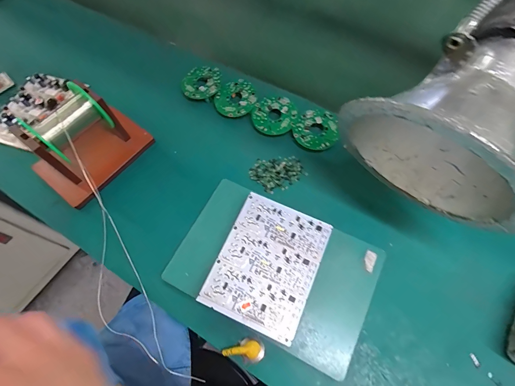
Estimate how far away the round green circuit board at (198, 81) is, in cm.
44.6
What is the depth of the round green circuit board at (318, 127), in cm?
40.0
